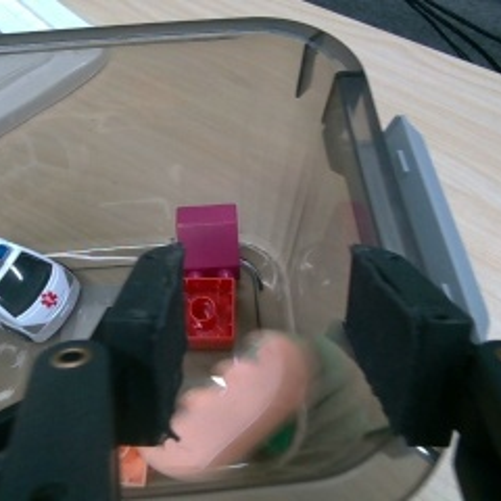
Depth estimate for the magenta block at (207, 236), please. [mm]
234 millimetres
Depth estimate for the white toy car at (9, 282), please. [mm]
220 millimetres
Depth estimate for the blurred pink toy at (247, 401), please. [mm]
210 millimetres
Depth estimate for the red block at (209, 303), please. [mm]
225 millimetres
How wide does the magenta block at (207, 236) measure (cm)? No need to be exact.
3 centimetres
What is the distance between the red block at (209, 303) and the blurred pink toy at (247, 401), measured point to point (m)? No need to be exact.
0.05 metres
